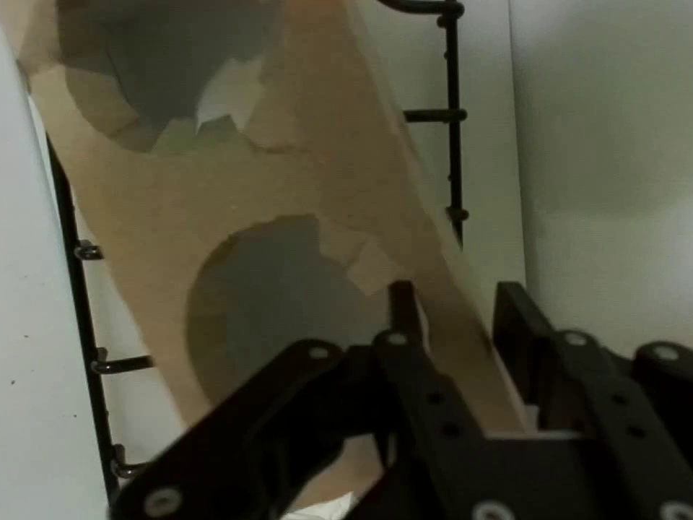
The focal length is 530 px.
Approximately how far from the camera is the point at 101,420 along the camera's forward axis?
29.6cm

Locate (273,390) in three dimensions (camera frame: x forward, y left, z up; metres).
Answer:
(0.106, 0.015, -0.026)

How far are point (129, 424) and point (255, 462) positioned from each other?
24.7 centimetres

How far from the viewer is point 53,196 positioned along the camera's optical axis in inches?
11.01

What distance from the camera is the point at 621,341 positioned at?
329 millimetres

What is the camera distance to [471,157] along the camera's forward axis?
1.144 ft

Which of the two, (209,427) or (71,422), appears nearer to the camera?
(209,427)

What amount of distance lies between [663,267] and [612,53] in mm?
123

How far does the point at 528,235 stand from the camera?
14.82 inches

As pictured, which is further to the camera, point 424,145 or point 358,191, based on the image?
point 424,145

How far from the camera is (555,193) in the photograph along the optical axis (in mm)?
348

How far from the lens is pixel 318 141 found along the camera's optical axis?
154mm

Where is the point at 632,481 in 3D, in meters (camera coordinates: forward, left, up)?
(0.073, -0.040, -0.031)

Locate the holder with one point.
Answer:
[202, 180]

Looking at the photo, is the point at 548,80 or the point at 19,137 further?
the point at 548,80

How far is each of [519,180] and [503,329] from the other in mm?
237

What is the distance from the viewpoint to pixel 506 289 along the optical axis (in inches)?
6.26

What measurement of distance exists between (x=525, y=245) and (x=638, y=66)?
14.0 cm
